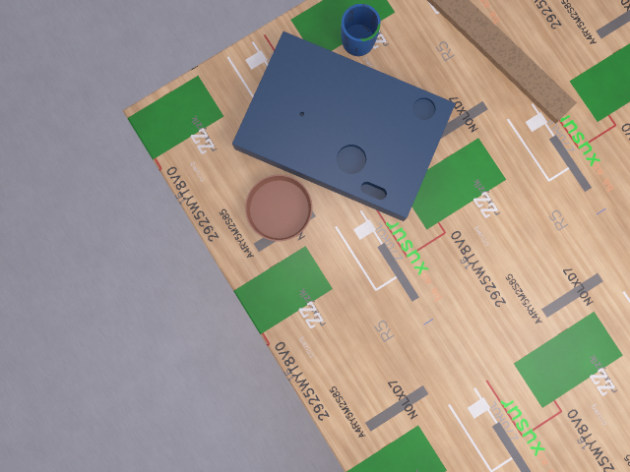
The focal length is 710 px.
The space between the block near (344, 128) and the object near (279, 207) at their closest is 0.6 centimeters.
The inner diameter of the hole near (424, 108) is 2.6 centimeters.
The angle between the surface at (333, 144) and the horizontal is 0°.
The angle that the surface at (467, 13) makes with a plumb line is 90°.
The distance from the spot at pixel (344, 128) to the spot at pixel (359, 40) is 10.0 centimeters.
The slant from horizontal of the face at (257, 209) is 0°.
